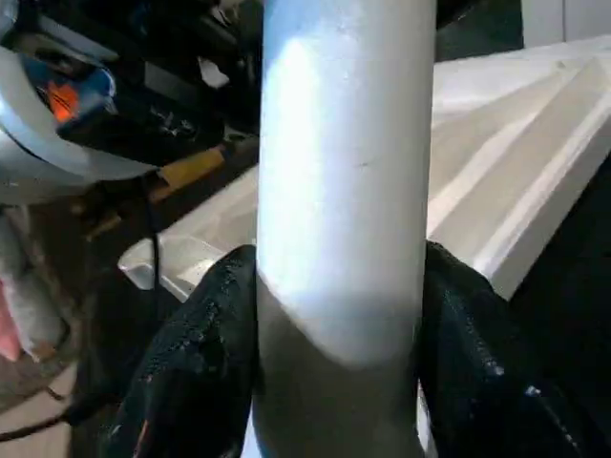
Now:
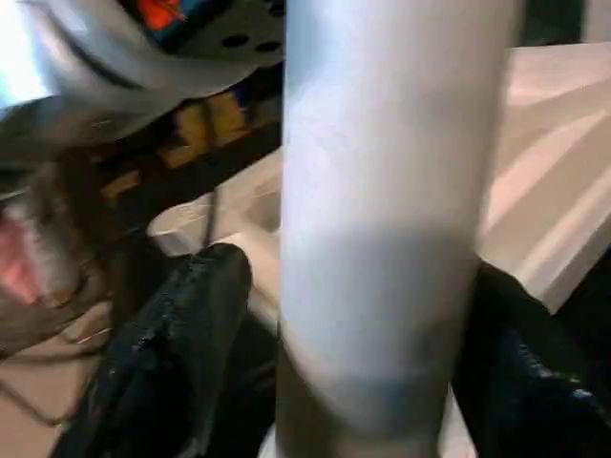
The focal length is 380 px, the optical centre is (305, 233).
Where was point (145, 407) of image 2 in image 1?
on the gripper
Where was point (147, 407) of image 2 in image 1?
on the gripper
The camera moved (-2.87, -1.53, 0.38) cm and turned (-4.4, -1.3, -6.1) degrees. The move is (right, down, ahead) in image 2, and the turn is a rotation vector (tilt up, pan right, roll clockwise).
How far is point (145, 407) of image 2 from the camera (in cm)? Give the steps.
In image 1: it moves with the camera, so can't triangulate
Estimated depth ≈ 5.8 cm
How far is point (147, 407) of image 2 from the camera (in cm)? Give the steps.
In image 1: it moves with the camera, so can't triangulate
Estimated depth ≈ 5.9 cm
